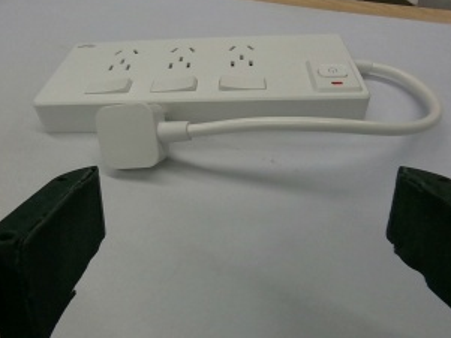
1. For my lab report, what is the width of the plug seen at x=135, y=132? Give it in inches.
I'd put it at 1.4 inches.
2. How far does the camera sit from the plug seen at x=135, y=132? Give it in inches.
Maybe 7.0 inches.
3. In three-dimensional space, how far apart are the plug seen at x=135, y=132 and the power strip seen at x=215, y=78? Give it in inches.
It comes to 2.7 inches.
